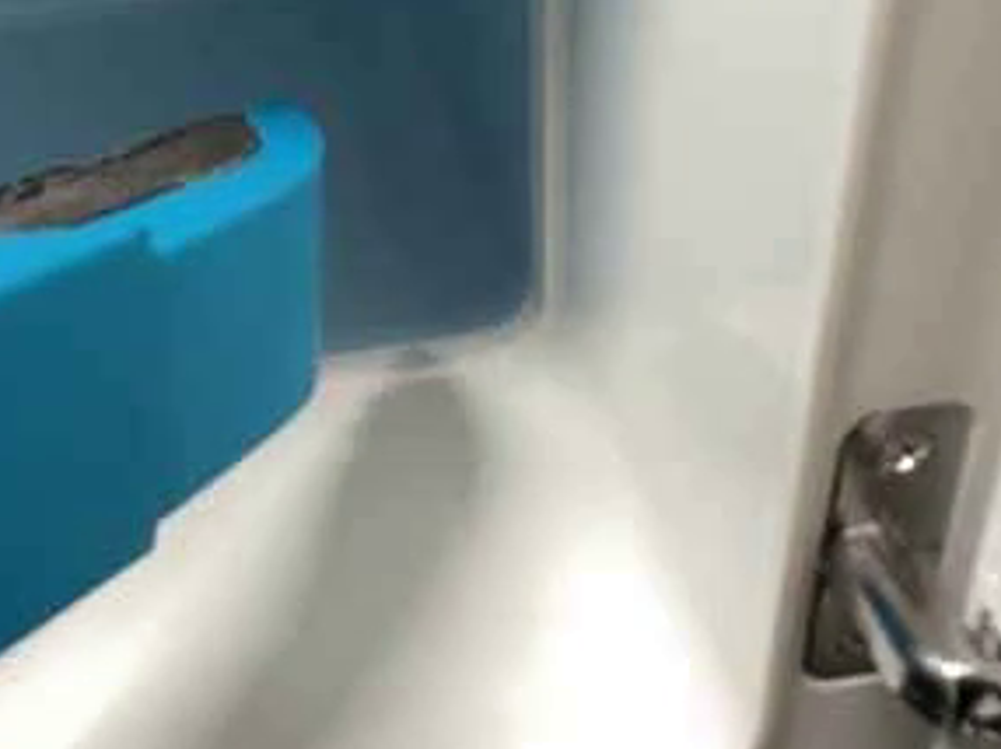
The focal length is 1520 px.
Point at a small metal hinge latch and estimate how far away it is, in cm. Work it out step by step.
Position in the image: (880, 621)
Edge pixels: (850, 434), (961, 736)
Size in pixels = √((961 - 850)² + (736 - 434)²) = 322 px
Real size ≈ 2.8 cm
Distance from the camera = focal length × real size / size in pixels = 1520 × 2.8 / 322 = 13.2 cm
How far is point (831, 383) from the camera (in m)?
0.134
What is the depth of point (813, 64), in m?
0.123
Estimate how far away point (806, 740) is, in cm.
16.3
